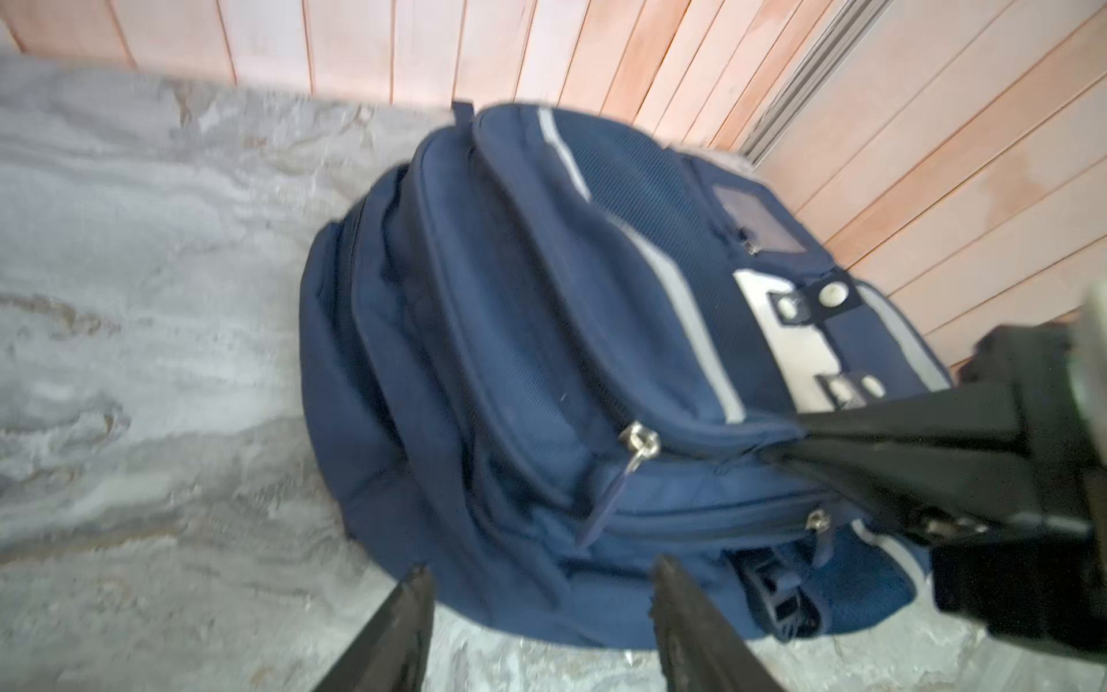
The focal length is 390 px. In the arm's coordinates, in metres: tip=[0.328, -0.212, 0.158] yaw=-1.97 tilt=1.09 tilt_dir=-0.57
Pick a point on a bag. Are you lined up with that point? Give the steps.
Bag: pixel (578, 318)
Spot straight below the gripper: (471, 606)
Error right in the picture ≈ 0.013 m
Error up in the picture ≈ 0.076 m
Picture right, in the arm's axes = (cos(yaw), sin(yaw)) = (cos(-1.97), sin(-1.97)) = (-0.389, -0.921)
Picture up, in the arm's axes = (-sin(yaw), cos(yaw)) = (0.921, -0.389)
Move = error right * picture right + error up * picture up = 0.013 * (-0.389, -0.921) + 0.076 * (0.921, -0.389) = (0.065, -0.042) m
Target = tip + move = (0.328, -0.212) + (0.065, -0.042) = (0.393, -0.254) m
Length of the move = sqrt(0.065^2 + (-0.042)^2) = 0.077 m
Lined up (within 0.02 m)? 0.077 >= 0.02, so no
